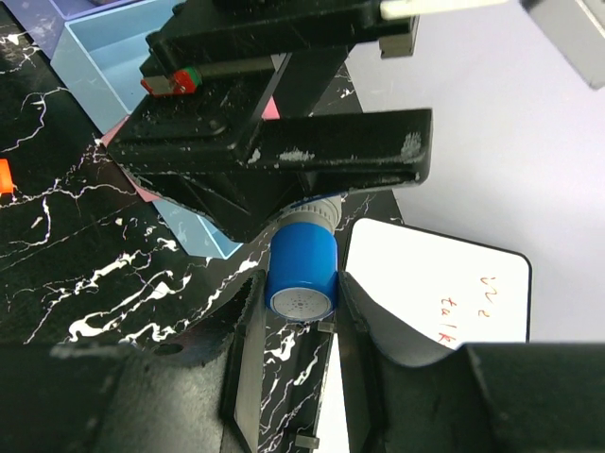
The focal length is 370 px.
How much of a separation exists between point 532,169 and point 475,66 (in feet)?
0.541

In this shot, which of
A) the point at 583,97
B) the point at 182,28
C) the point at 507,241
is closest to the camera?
the point at 182,28

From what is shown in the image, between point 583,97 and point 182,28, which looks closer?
point 182,28

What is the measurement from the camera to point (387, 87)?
59.0 cm

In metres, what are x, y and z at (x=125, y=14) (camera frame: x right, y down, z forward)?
(-0.152, -0.182, 0.308)

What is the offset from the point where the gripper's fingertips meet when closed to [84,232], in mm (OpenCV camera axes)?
(-197, -17, 180)

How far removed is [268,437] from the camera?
69 mm

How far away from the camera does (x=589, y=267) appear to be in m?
0.539

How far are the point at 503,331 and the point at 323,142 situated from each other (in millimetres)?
555

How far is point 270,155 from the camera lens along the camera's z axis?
0.105 m

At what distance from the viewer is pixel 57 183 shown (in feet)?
1.041

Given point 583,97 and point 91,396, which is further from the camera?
point 583,97

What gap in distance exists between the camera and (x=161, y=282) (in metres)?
0.376

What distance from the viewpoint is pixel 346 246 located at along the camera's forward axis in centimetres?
54.5

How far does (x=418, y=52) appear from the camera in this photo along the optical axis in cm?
53.2

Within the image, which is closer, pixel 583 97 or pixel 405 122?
pixel 405 122

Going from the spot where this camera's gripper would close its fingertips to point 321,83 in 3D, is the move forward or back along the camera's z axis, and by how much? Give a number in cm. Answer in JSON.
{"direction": "forward", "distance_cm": 6.0}

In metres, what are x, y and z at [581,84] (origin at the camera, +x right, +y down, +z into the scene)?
(0.328, -0.174, 0.435)

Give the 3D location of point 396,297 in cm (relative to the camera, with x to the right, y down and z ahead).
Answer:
(13.0, 9.7, 53.3)

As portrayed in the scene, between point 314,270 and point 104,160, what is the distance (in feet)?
0.977

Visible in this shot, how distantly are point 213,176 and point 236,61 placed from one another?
4.0 cm

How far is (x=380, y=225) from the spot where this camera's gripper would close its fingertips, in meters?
0.424

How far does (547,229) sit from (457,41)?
0.306 metres

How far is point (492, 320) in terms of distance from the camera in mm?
546

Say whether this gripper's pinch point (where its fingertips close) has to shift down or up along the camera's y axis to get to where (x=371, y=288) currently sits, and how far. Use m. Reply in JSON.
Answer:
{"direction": "down", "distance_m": 0.064}

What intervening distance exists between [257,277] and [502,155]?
520 millimetres

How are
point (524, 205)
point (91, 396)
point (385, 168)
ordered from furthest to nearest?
point (524, 205)
point (385, 168)
point (91, 396)
